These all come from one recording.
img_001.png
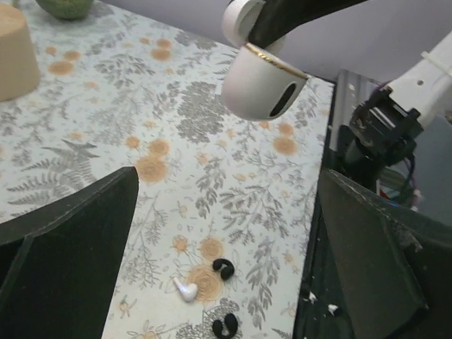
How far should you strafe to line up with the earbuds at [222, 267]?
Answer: left by 0.009 m
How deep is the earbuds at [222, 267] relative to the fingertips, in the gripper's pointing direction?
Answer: 0.052 m
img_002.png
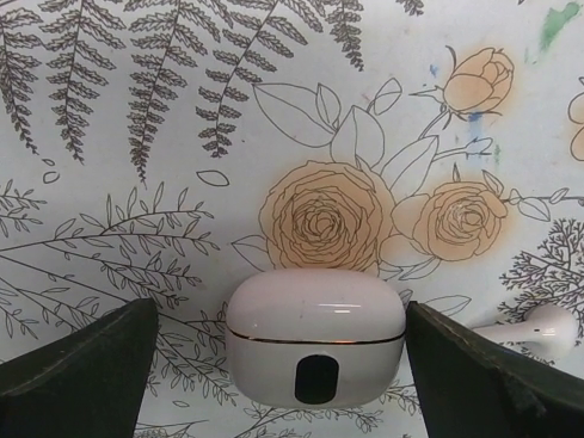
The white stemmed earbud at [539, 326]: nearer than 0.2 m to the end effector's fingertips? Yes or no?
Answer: yes
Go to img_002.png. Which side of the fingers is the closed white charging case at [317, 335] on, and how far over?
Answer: right by 0.011 m
